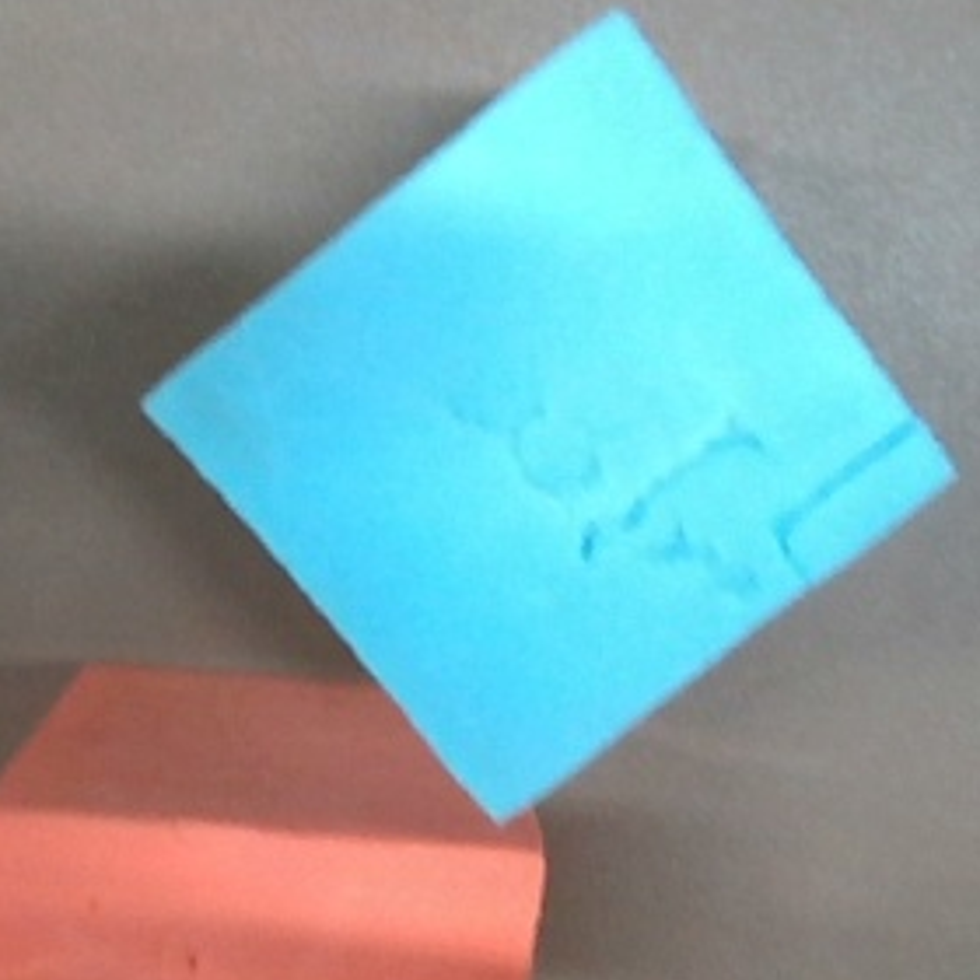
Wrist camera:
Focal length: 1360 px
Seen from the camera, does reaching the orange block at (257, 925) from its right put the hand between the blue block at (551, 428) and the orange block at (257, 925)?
Yes

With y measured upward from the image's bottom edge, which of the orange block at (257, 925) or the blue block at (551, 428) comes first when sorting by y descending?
The blue block

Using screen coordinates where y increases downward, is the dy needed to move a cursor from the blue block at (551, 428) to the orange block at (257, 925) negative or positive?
Positive

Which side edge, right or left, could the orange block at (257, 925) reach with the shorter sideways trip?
Left

